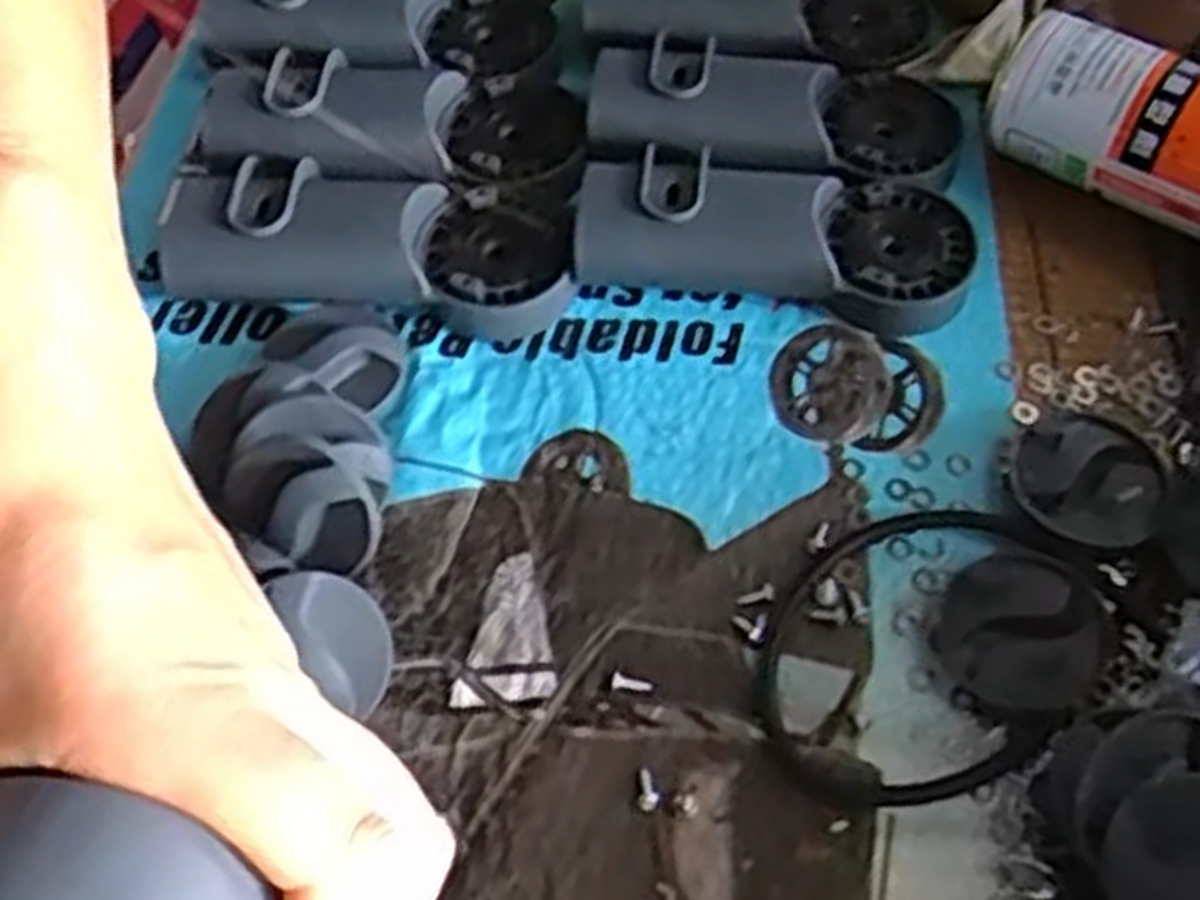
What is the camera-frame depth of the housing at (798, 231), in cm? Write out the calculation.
Edge pixels: (575, 208), (974, 272)
Real span across the view ≈ 16.8 cm
Apparent span = √((974 - 575)² + (272 - 208)²) = 404 px
Focal length ≈ 1310 px
Distance = focal length · real span / apparent span = 1310 · 16.8 / 404 = 54.5 cm
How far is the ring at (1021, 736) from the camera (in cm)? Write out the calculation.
Edge pixels: (758, 637), (1107, 635)
Real span across the view ≈ 12.0 cm
Apparent span = √((1107 - 758)² + (637 - 635)²) = 349 px
Distance = focal length · real span / apparent span = 1310 · 12.0 / 349 = 45.0 cm
